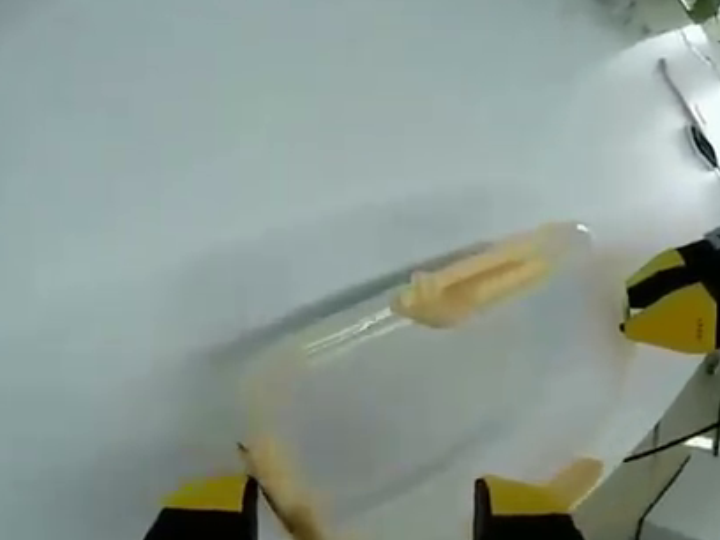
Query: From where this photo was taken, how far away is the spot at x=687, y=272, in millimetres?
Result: 137 millimetres.
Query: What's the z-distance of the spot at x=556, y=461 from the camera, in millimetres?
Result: 219 millimetres.
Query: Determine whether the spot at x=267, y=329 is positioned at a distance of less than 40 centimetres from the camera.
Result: Yes.
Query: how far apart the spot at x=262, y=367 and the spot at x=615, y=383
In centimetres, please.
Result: 27.5 centimetres.
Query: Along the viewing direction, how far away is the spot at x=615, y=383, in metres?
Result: 0.247 metres.
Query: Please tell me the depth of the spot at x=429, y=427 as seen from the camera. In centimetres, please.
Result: 18.9 centimetres.
